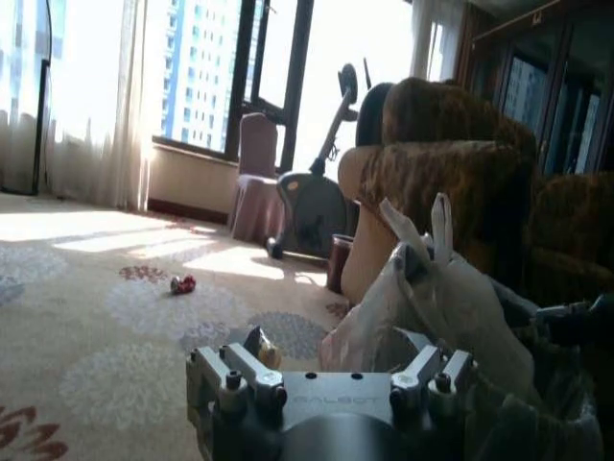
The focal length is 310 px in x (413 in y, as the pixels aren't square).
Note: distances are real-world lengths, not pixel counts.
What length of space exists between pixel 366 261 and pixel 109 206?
93.19 inches

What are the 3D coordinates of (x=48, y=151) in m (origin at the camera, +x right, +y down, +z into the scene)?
(-2.184, -0.519, 2.569)

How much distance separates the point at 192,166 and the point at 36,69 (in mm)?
1303

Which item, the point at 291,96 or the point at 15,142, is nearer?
the point at 15,142

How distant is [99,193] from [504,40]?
13.384 feet

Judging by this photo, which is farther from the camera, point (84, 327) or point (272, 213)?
point (272, 213)

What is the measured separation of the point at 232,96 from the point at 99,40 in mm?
1173

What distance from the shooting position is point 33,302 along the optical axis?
1.06 m

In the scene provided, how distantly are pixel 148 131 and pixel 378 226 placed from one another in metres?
2.41

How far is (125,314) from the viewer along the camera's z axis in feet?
3.69

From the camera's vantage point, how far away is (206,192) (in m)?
3.12

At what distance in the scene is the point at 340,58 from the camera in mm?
3560

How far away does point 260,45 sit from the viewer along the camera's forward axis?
3253 mm

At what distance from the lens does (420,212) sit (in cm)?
95.7

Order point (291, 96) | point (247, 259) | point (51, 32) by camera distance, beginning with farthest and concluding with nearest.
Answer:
point (291, 96) > point (51, 32) > point (247, 259)

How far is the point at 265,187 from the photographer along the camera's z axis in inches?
108.45

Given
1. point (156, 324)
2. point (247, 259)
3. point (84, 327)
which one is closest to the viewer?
point (84, 327)

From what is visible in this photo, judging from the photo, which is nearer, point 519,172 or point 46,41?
point 519,172

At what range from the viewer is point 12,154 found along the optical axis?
252.1 centimetres

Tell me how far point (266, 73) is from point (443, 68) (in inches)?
83.07

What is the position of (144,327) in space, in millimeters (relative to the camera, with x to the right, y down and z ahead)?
(-577, 242, 1072)

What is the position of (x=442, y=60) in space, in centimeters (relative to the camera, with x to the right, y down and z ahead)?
(157.7, -156.9, 371.6)

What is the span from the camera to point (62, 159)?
8.628 feet
